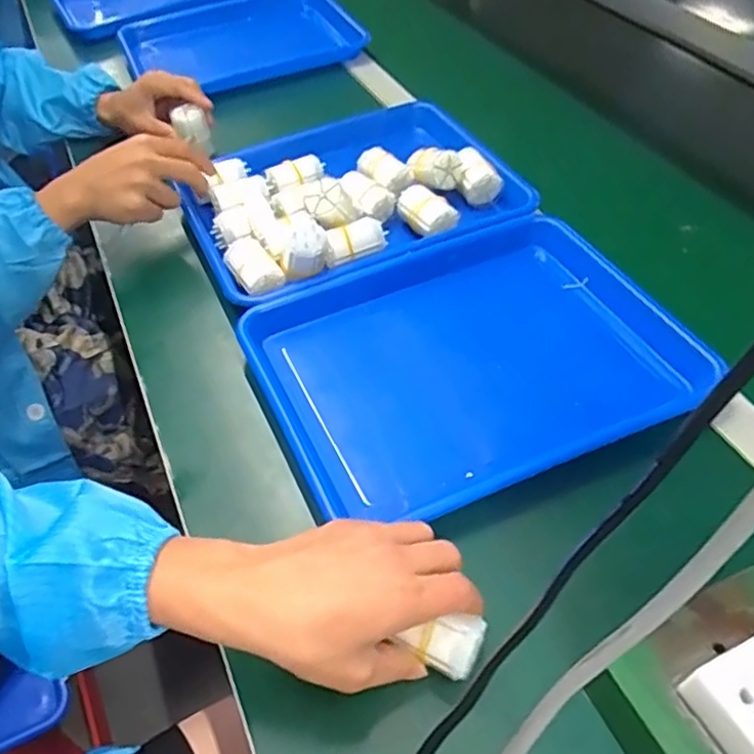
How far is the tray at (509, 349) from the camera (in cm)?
57.6
